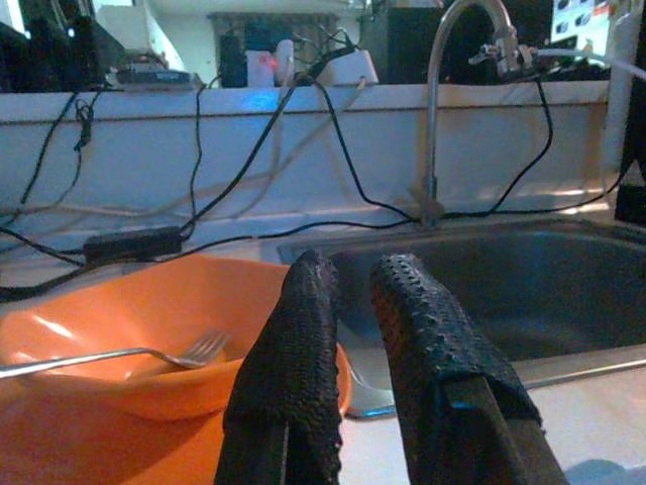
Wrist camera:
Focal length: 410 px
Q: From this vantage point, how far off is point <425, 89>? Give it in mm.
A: About 621 millimeters
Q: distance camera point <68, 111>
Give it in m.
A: About 0.542 meters
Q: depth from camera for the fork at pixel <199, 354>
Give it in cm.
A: About 28.5 centimeters
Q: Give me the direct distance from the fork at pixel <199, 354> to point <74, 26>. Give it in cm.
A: About 54.4 centimeters
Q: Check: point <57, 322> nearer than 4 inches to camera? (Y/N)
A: N
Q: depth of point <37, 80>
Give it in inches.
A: About 22.9 inches
